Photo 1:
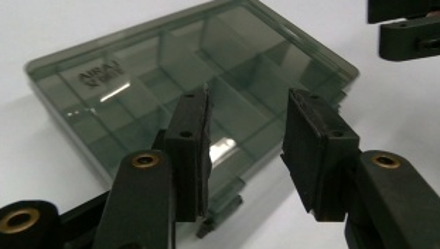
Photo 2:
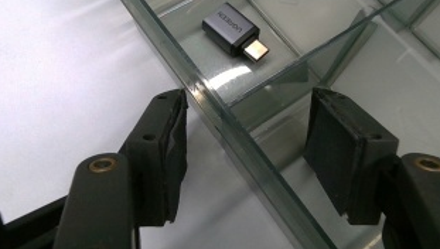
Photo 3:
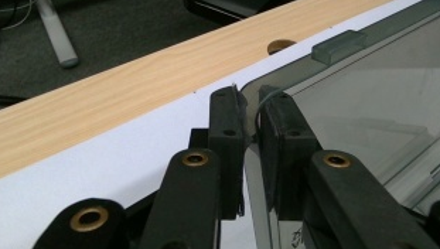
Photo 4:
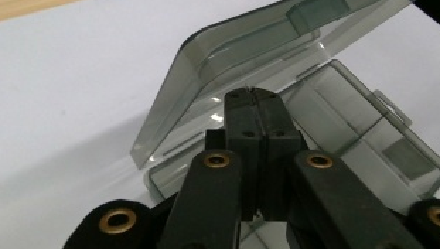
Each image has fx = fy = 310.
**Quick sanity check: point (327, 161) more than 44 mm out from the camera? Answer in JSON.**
{"result": true}

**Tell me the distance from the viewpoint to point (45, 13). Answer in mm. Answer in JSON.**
{"result_mm": 278}

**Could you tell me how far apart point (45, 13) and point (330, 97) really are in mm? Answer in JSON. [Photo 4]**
{"result_mm": 266}

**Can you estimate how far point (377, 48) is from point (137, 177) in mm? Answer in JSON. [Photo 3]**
{"result_mm": 194}

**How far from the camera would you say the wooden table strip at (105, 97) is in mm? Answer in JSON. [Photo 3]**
{"result_mm": 328}

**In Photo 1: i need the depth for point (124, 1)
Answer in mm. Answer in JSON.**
{"result_mm": 310}

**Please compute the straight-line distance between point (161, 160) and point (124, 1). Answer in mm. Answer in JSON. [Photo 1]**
{"result_mm": 281}

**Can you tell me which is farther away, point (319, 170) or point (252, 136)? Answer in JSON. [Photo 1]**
{"result": "point (252, 136)"}

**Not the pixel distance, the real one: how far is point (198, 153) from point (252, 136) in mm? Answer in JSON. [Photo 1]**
{"result_mm": 98}

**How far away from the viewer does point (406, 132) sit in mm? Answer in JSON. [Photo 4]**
{"result_mm": 251}

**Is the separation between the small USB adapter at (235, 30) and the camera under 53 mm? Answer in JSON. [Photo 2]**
{"result": false}

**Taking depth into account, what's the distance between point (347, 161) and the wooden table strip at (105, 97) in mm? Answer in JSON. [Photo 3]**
{"result_mm": 300}

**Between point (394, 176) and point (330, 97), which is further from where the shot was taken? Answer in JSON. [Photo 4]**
{"result": "point (330, 97)"}

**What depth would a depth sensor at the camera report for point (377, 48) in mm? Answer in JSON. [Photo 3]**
{"result_mm": 139}

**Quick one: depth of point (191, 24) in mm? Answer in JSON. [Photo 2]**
{"result_mm": 126}

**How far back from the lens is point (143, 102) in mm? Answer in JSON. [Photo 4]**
{"result_mm": 255}

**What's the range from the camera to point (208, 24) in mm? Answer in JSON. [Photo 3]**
{"result_mm": 1462}

